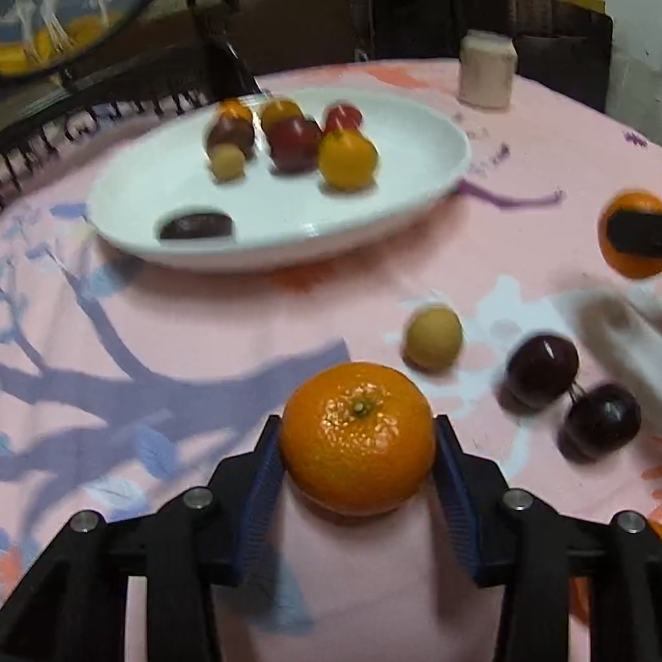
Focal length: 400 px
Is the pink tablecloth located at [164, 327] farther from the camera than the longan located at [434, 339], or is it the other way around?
the pink tablecloth

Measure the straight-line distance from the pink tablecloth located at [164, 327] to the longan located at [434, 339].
12.3 centimeters

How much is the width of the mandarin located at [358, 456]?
4.2 centimeters

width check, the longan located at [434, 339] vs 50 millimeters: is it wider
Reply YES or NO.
NO

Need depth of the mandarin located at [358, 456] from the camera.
9.4 centimeters

